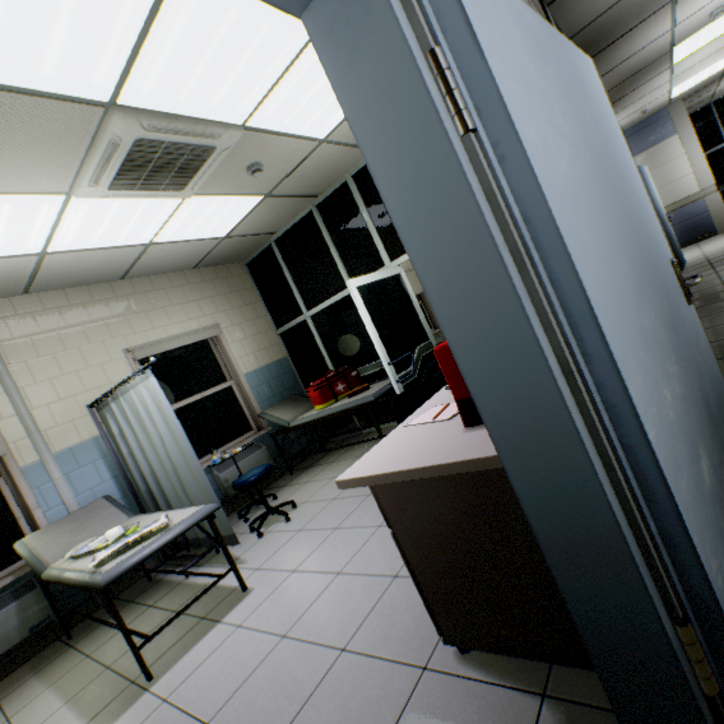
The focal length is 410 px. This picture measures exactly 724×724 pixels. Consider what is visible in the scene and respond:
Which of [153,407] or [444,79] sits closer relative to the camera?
[444,79]

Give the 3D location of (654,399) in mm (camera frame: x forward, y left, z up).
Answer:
(988, -726, -93)

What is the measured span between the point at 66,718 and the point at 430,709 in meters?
2.48

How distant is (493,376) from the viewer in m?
0.93

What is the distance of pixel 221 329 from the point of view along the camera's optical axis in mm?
6059

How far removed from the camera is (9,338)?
432 centimetres

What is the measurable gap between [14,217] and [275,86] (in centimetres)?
222

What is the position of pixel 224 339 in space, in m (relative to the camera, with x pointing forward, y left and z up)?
(6.05, 2.00, 0.33)

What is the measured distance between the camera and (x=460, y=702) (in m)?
1.47

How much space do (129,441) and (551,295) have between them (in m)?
4.24

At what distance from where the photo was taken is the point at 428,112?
0.83m

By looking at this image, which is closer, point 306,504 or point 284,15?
point 284,15

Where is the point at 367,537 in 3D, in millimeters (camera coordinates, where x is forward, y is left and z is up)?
(3016, -47, -1291)

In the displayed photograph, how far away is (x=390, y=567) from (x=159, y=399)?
2.32 meters

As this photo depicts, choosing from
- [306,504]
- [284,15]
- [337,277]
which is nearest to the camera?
[284,15]

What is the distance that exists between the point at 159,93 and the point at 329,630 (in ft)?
11.0

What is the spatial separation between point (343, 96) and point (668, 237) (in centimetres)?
836

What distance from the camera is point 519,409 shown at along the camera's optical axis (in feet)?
3.01

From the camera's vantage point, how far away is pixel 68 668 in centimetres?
322

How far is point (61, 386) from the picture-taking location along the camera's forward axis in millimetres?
4517

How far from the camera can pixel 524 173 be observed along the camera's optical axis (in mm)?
857

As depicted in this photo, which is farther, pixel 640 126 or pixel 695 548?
pixel 640 126

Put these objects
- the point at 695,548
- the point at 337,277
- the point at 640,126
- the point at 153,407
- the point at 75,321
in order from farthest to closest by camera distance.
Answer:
the point at 640,126 → the point at 337,277 → the point at 75,321 → the point at 153,407 → the point at 695,548
